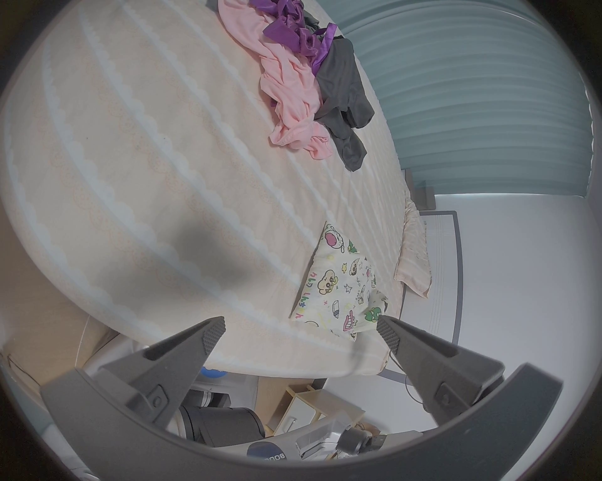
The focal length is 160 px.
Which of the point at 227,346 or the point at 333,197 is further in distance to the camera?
the point at 333,197

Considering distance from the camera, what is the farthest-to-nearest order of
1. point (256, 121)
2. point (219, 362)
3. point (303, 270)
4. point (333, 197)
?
1. point (333, 197)
2. point (303, 270)
3. point (256, 121)
4. point (219, 362)

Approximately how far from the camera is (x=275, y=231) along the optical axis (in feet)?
0.766

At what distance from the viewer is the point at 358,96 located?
29.2cm

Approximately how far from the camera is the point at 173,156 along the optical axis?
0.429 ft

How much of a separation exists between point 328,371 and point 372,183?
0.613 meters

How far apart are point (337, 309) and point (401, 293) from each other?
1.010 meters

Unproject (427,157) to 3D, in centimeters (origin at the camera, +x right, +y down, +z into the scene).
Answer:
(122.2, -79.8, 120.9)

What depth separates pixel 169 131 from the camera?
123 mm

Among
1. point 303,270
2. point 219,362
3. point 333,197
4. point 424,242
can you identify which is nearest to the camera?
point 219,362

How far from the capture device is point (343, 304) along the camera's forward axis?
11.88 inches

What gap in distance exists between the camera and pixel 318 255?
28.7 cm

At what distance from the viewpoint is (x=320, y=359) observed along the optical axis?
328mm

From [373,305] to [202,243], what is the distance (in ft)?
1.347

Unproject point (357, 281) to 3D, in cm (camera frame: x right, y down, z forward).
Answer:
(13.2, 9.4, 36.2)

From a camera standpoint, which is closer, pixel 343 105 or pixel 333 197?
pixel 343 105

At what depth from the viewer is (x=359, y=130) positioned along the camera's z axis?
0.482m

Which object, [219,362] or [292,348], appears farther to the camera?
[292,348]

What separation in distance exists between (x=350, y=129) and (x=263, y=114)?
266mm

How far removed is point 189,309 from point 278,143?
0.808ft

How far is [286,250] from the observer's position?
24.9 centimetres

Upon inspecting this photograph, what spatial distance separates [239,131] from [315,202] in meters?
0.176

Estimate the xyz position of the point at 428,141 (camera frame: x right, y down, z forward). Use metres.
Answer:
(1.147, -0.893, 1.071)
